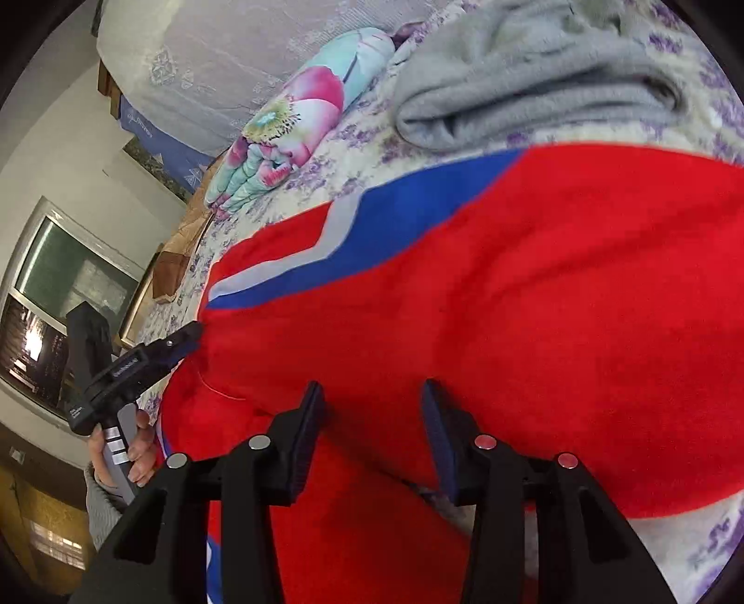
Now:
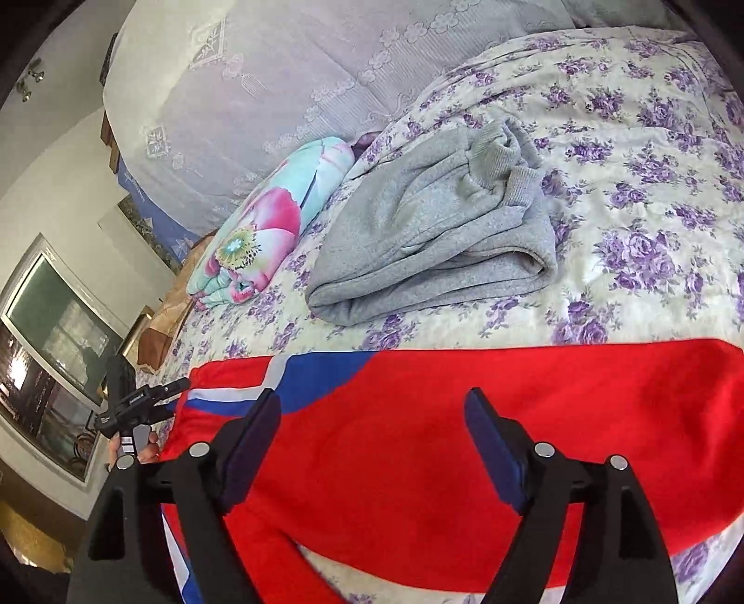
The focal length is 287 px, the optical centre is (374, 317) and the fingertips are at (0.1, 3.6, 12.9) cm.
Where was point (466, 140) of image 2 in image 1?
out of view
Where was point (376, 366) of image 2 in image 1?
[529, 170]
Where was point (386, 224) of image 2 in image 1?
[483, 52]
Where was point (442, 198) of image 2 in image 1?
[552, 27]
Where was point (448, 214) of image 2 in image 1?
[568, 37]
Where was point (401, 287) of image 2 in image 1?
[523, 100]
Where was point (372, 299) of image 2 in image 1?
[484, 116]
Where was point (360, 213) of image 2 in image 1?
[443, 50]
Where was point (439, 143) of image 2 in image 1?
out of view
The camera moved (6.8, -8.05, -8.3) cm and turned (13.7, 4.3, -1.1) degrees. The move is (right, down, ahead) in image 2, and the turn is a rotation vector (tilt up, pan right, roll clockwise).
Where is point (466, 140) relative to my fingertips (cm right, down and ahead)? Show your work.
In image 1: out of view, so can't triangulate
Depth: about 22.5 cm
Right of the camera: about 8.8 cm
Down from the camera: about -16.9 cm
Offset = (right, down, depth) - fingertips = (8.8, -16.9, 22.5) - (0.1, 3.6, 12.9) = (8.7, -20.5, 9.6) cm
Between the fingers? no
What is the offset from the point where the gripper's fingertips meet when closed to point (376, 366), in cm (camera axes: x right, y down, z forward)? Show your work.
In image 1: (529, 170)
Lens distortion: too large to triangulate
Depth: about 21.1 cm
Right of the camera = (x - centre x) * depth / focal length = (376 - 374) * 21.1 / 287 = 0.1 cm
Down from the camera = (y - centre y) * depth / focal length = (366 - 317) * 21.1 / 287 = 3.6 cm
Offset = (right, down, depth) - fingertips = (0.1, 3.6, 21.1) - (0.1, 3.6, 12.9) = (0.0, 0.0, 8.2) cm
Between the fingers? no
